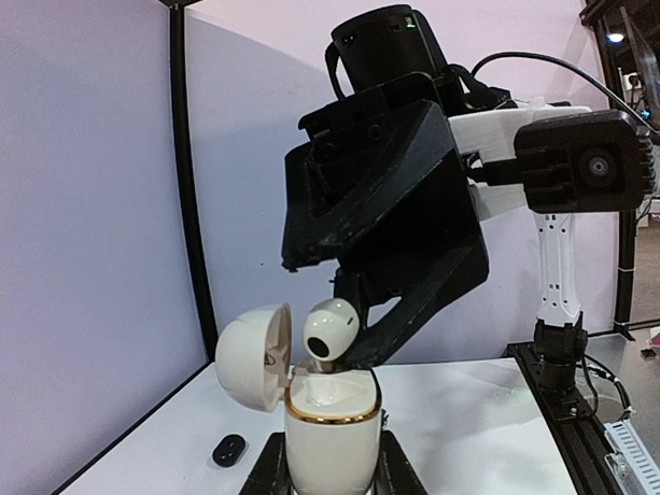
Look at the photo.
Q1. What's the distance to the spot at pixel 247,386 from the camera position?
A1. About 74 millimetres.

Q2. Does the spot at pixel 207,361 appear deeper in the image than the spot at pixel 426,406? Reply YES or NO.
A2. YES.

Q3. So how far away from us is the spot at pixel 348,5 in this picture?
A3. About 690 millimetres.

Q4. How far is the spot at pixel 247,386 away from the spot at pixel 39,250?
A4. About 565 millimetres.

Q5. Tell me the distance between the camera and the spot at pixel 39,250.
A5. About 443 millimetres.

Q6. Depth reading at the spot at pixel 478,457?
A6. About 422 millimetres.

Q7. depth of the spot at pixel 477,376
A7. About 641 millimetres.

